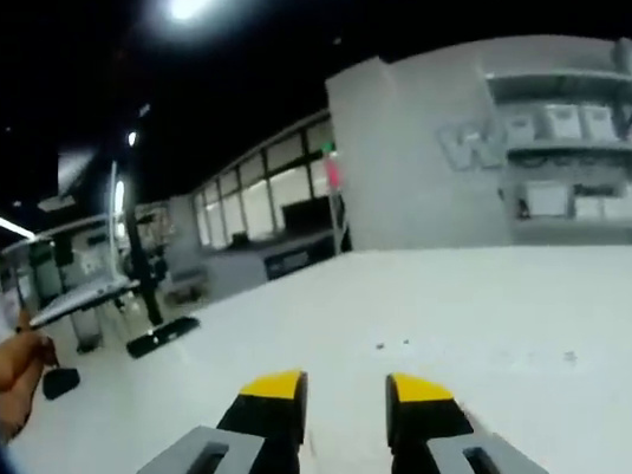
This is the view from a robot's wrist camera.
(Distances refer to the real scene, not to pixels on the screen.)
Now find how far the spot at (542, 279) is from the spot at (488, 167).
9 ft
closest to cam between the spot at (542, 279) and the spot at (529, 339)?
the spot at (529, 339)
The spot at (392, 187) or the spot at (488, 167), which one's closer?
the spot at (488, 167)
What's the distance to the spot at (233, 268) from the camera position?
8 ft
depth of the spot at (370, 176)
11 ft
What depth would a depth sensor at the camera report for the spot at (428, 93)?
9 ft
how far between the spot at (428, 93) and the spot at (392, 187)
5 ft
